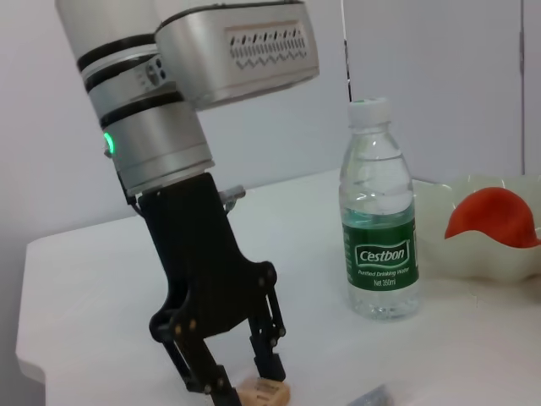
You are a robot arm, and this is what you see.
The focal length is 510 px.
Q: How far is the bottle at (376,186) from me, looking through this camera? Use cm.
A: It's roughly 39.3 cm from the lens.
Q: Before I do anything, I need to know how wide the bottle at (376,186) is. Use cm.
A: It measures about 5.7 cm.
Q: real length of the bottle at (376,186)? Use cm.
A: 17.7 cm end to end.
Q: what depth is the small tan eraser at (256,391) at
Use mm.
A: About 330 mm.
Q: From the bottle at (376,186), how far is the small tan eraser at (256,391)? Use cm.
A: 17.3 cm
